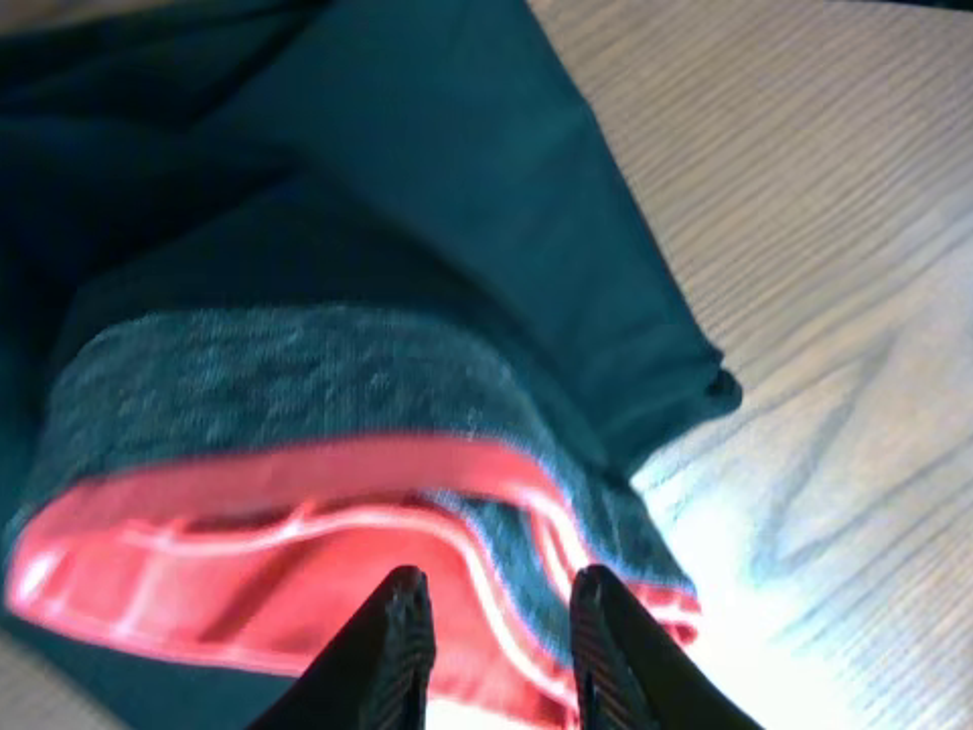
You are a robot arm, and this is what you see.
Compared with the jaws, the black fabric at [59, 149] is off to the left.
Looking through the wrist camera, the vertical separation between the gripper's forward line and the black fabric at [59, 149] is 4.7 centimeters up.
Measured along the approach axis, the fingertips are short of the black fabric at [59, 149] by 12.0 centimeters.
